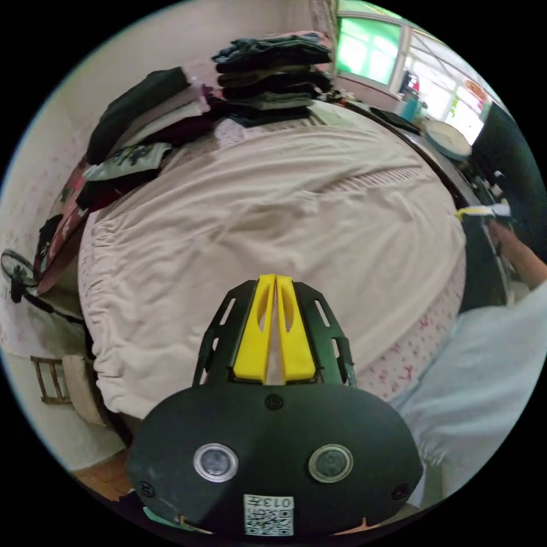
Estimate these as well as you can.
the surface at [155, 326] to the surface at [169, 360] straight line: 47 millimeters
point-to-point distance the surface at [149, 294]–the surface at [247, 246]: 149 millimeters
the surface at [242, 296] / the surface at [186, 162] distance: 365 millimeters
